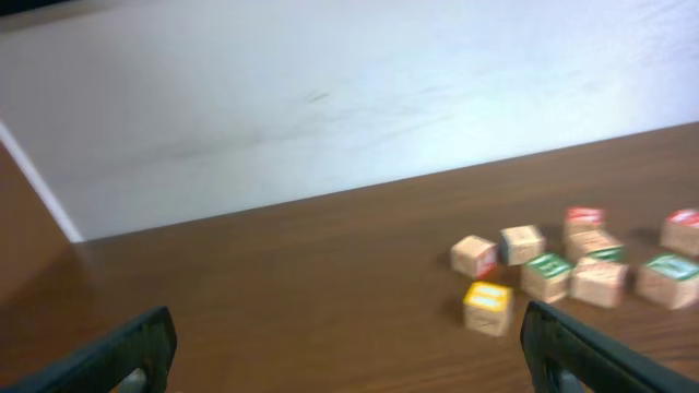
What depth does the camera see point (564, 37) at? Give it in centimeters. 55.4
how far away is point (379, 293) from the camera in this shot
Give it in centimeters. 38.4
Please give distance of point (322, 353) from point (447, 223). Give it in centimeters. 24.5
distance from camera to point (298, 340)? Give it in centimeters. 34.6
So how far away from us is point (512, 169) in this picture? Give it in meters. 0.583
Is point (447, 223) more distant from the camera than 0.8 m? no
